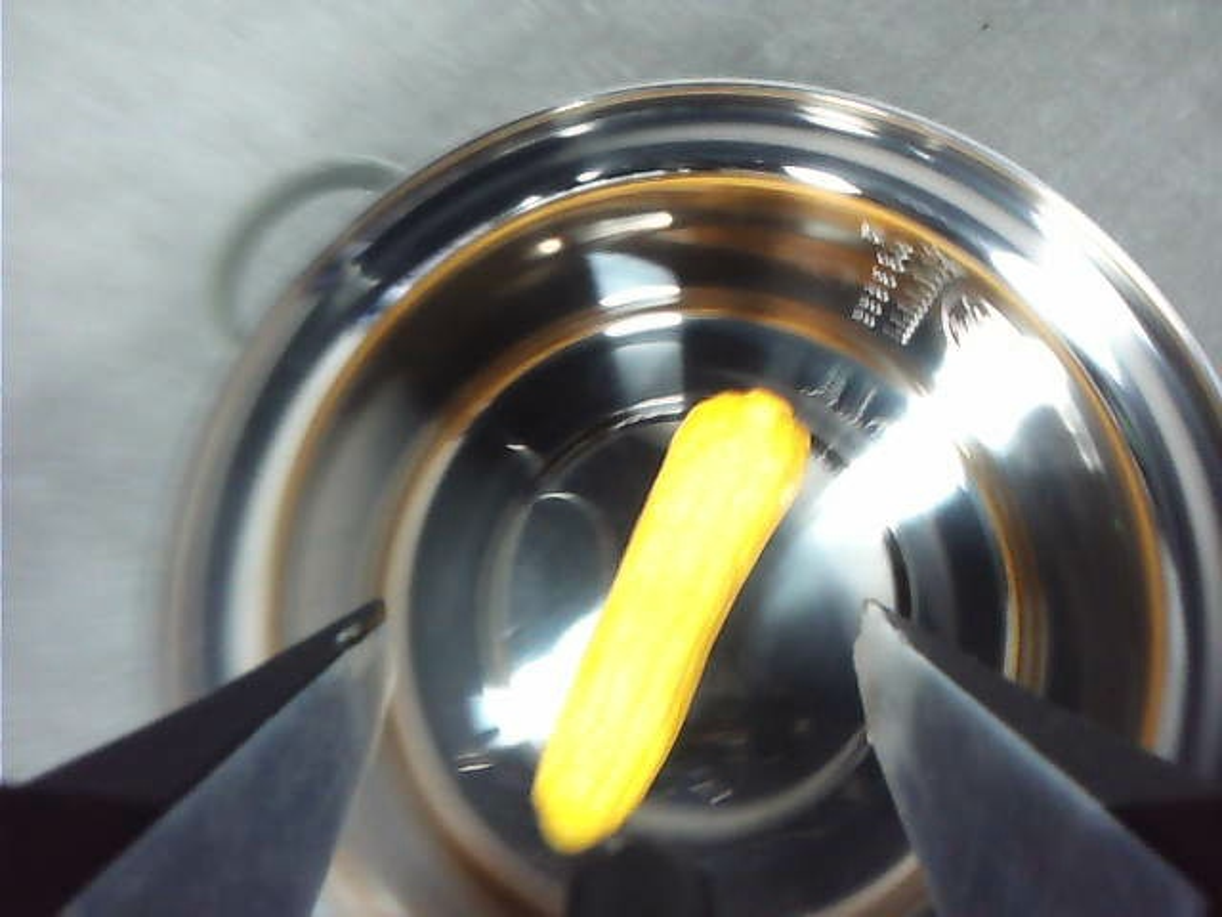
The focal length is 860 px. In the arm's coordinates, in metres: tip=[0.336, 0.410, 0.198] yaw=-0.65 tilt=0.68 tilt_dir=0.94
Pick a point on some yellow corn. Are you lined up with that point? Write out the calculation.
Yellow corn: pixel (678, 591)
Spot straight below the gripper: (626, 665)
Offset right in the picture ≈ 0.014 m
Offset up in the picture ≈ 0.019 m
Picture right, in the arm's axes = (cos(yaw), sin(yaw)) = (cos(-0.65), sin(-0.65)) = (0.796, -0.605)
Picture up, in the arm's axes = (-sin(yaw), cos(yaw)) = (0.605, 0.796)
Move = offset right · picture right + offset up · picture up = 0.014 · (0.796, -0.605) + 0.019 · (0.605, 0.796) = (0.023, 0.007) m
Target = tip + move = (0.336, 0.410) + (0.023, 0.007) = (0.359, 0.417) m
Length of the move = √(0.023² + 0.007²) = 0.024 m
Lined up (within 0.02 m)? 0.024 ≥ 0.02, so no
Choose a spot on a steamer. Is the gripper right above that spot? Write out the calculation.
Steamer: pixel (247, 480)
Spot straight below the gripper: (626, 665)
Offset right in the picture ≈ -0.086 m
Offset up in the picture ≈ 0.037 m
Picture right, in the arm's axes = (cos(yaw), sin(yaw)) = (cos(-0.65), sin(-0.65)) = (0.796, -0.605)
Picture up, in the arm's axes = (-sin(yaw), cos(yaw)) = (0.605, 0.796)
Move = offset right · picture right + offset up · picture up = -0.086 · (0.796, -0.605) + 0.037 · (0.605, 0.796) = (-0.046, 0.081) m
Target = tip + move = (0.336, 0.410) + (-0.046, 0.081) = (0.290, 0.491) m
Length of the move = √((-0.046)² + 0.081²) = 0.093 m
Lined up (within 0.02 m)? 0.093 ≥ 0.02, so no
